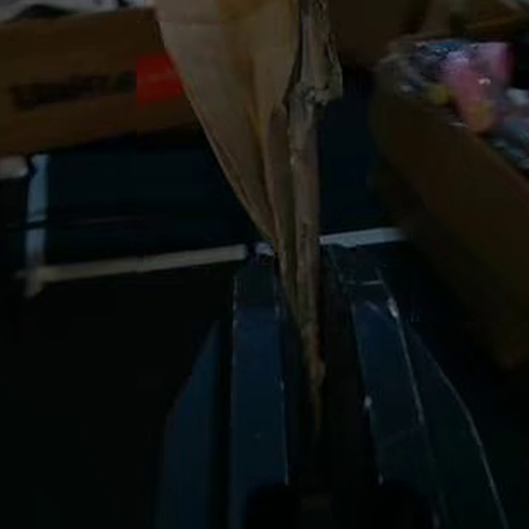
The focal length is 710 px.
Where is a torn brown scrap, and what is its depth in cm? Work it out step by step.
Position in the image: (255, 31)
Edge pixels: (200, 124), (339, 85)
Apparent span = sqrt((339 - 200)^2 + (124 - 85)^2) = 144 px
Physical span ≈ 2.2 cm
Distance from the camera = focal length * physical span / apparent span = 710 * 2.2 / 144 = 10.8 cm
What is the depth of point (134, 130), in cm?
91.9
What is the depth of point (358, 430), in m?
0.07
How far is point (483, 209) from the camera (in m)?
1.05
